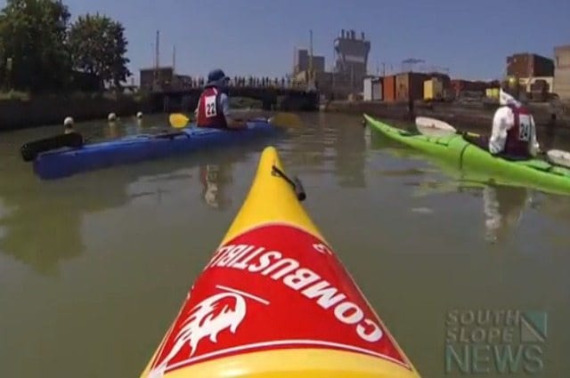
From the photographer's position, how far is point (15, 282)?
4156 mm

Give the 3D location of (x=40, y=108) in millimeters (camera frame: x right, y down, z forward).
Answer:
(-12544, -4113, 29562)

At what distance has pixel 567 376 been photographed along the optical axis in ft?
9.20

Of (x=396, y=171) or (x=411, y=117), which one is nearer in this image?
(x=396, y=171)

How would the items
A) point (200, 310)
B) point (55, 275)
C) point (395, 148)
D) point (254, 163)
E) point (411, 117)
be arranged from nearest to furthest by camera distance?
point (200, 310)
point (55, 275)
point (254, 163)
point (395, 148)
point (411, 117)

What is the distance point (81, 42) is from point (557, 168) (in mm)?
46367

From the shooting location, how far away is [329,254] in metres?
2.42

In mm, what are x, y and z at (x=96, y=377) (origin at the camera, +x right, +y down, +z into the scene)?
(-921, 924, 2818)

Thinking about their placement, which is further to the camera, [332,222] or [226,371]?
[332,222]

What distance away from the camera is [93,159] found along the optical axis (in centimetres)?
837

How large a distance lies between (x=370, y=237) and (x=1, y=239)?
338 centimetres

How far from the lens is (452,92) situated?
1564 inches

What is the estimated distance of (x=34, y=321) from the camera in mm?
3461

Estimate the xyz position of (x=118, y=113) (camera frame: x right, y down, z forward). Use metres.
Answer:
(-11.14, -5.08, 38.66)

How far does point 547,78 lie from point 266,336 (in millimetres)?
36774

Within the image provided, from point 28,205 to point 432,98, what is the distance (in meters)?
29.7

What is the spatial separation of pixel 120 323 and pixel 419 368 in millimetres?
1739

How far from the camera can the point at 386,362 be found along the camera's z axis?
1.60 m

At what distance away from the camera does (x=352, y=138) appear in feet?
55.0

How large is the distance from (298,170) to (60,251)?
5.16 m

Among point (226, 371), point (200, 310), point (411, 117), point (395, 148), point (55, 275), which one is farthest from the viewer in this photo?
point (411, 117)

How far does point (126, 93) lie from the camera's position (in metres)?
44.6

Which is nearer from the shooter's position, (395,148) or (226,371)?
(226,371)
